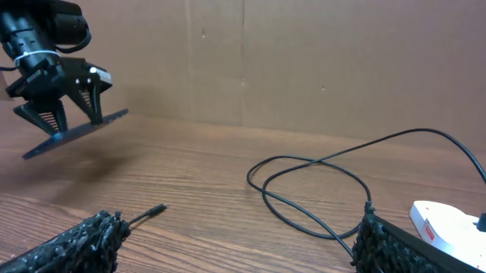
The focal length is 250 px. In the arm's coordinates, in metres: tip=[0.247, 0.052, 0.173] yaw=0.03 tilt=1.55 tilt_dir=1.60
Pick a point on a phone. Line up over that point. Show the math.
Phone: pixel (77, 132)
Going straight down, the gripper lands: below the picture
Offset right in the picture: about -0.232 m
Offset up in the picture: about 0.241 m
Picture right, in the arm's axes = (cos(yaw), sin(yaw)) = (cos(0.03), sin(0.03)) = (1.000, 0.030)
Picture up, in the arm's axes = (-sin(yaw), cos(yaw)) = (-0.030, 1.000)
Move = offset right * picture right + offset up * picture up = -0.232 * (1.000, 0.030) + 0.241 * (-0.030, 1.000) = (-0.239, 0.234) m
Goal = tip + move = (0.247, 0.052) + (-0.239, 0.234) = (0.008, 0.286) m
Distance to move = sqrt((-0.239)^2 + 0.234^2) = 0.334 m
Lined up before moving (within 0.02 m)? 0.334 >= 0.02, so no
